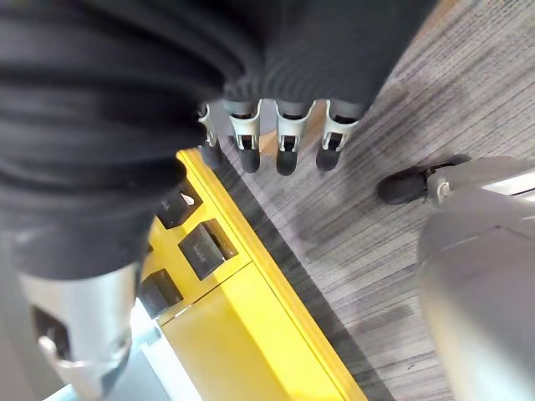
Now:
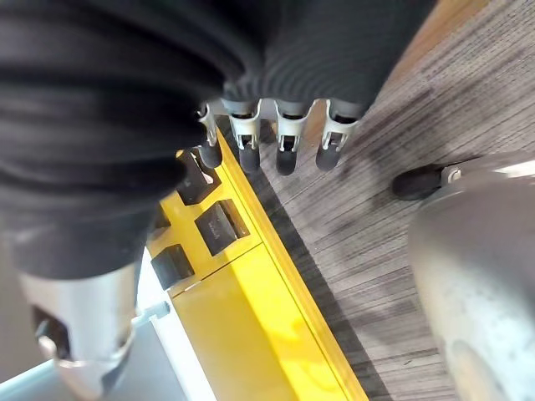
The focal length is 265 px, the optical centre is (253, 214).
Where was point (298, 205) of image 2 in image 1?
[285, 217]
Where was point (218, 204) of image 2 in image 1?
[202, 225]
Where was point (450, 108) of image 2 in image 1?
[427, 110]
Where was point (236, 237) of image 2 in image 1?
[224, 258]
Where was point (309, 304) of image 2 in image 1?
[307, 320]
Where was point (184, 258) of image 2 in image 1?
[170, 284]
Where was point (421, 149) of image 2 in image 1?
[403, 153]
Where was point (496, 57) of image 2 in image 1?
[467, 56]
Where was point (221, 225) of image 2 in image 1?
[207, 248]
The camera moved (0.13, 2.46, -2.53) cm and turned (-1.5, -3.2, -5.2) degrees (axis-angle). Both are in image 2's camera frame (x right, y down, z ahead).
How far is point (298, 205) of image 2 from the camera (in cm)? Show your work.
Match in image 1: (285, 217)
Lens distortion: small
Without the rotation = (285, 217) rotated by (1.5, 3.2, 5.2) degrees = (300, 214)
Parallax in y = 214 − 205 = 9 px, too small to triangulate
Depth by eye ≈ 78.9 cm
